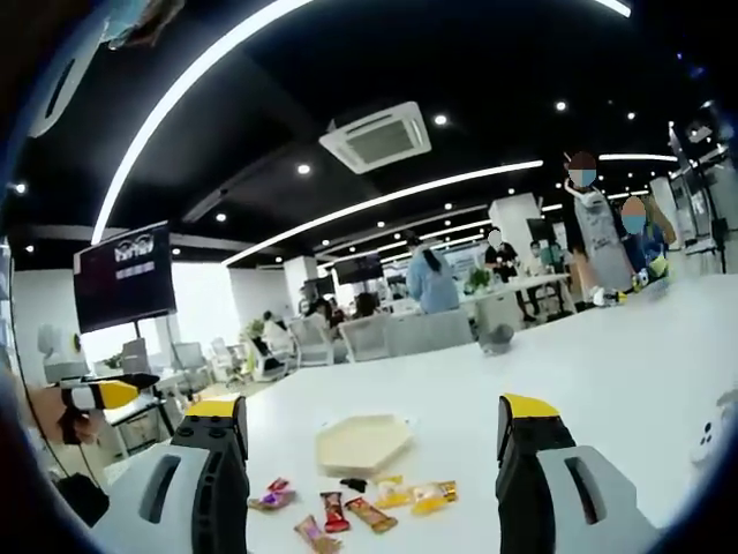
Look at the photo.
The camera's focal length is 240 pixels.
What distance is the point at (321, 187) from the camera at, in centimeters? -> 359.6
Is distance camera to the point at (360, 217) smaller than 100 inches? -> No
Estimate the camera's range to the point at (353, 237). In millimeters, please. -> 5664
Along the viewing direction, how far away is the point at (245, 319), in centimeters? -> 526.3
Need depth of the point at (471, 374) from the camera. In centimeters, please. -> 69.1
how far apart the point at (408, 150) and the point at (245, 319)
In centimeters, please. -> 507.0
